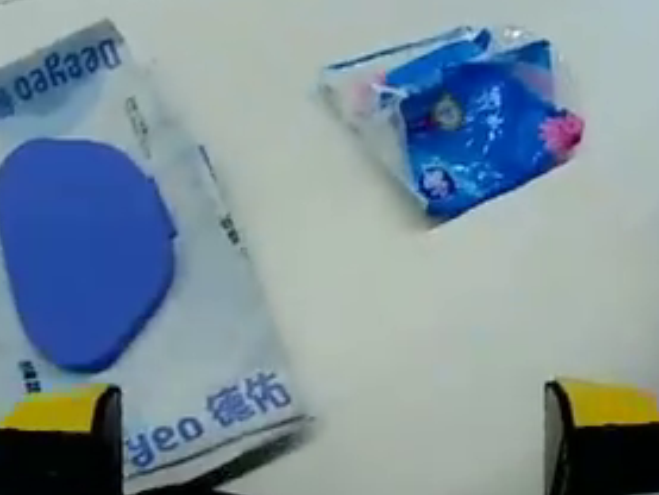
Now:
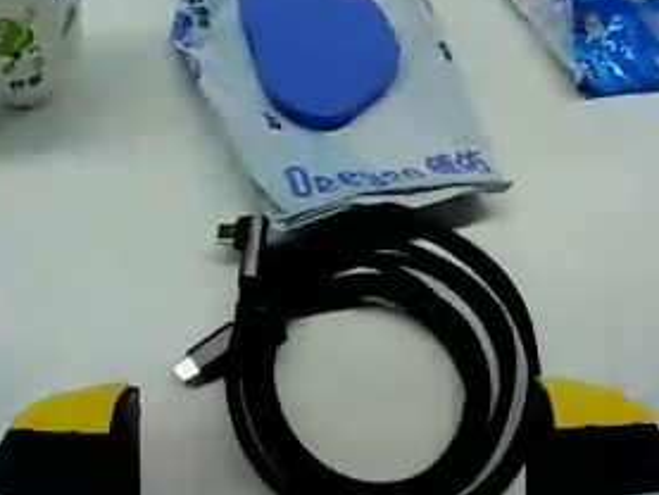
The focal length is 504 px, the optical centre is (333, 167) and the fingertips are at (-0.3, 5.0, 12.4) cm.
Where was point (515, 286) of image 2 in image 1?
out of view
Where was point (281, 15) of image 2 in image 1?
[38, 218]
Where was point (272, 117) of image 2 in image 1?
[31, 371]
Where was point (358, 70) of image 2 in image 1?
[122, 284]
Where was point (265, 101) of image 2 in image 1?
[25, 345]
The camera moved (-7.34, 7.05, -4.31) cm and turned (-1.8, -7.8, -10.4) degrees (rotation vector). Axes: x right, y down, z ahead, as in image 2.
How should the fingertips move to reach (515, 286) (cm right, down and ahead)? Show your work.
Same point in image 1: out of view, so can't triangulate
Depth ≈ 17.8 cm
Right of the camera ≈ 6.9 cm
Down from the camera ≈ 4.5 cm
Offset = (right, down, depth) - fingertips = (6.9, 4.5, 17.8) - (-0.3, 5.0, 12.4) = (7.2, -0.5, 5.4) cm
Would the fingertips close on that exact spot? no
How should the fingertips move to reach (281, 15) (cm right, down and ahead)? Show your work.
Same point in image 1: (38, 218)
Lens distortion: too large to triangulate
Depth ≈ 24.1 cm
Right of the camera ≈ -2.6 cm
Down from the camera ≈ -7.5 cm
Offset = (right, down, depth) - fingertips = (-2.6, -7.5, 24.1) - (-0.3, 5.0, 12.4) = (-2.3, -12.5, 11.7) cm
Would the fingertips close on that exact spot? no
